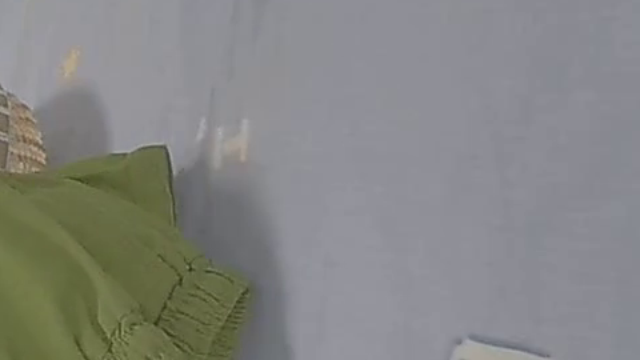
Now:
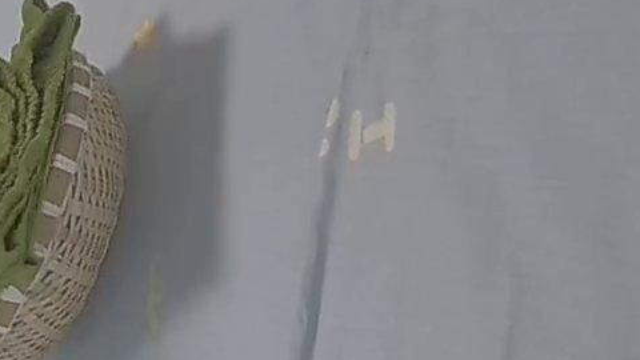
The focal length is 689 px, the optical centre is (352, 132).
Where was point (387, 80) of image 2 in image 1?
[245, 100]
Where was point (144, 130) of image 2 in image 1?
[62, 146]
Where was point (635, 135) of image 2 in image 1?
[419, 141]
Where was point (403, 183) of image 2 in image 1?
[250, 188]
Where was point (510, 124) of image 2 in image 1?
[329, 135]
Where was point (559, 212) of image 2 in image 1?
[359, 209]
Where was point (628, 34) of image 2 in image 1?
[421, 54]
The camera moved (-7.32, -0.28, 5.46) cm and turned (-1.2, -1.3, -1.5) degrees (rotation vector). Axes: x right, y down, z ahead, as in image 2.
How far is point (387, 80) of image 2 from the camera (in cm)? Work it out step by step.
Same point in image 1: (245, 100)
Lens distortion: small
Corrected for the turn = (245, 100) rotated by (1.2, 1.3, 1.5) degrees = (262, 83)
Shift in x = 262 - 387 = -125 px
Pixels from centre = 262 - 352 = -90 px
Depth = (focal length * move right - pixels from centre * move ahead) / shift = (689 * (-7.32) - (-90) * 5.46) / (-125) = (-5043.48 - (-491.4)) / (-125) = -4552.08 / (-125) = 36.4 cm
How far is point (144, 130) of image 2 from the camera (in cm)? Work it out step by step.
Same point in image 1: (62, 146)
Lens distortion: too large to triangulate
Depth ≈ 51.7 cm
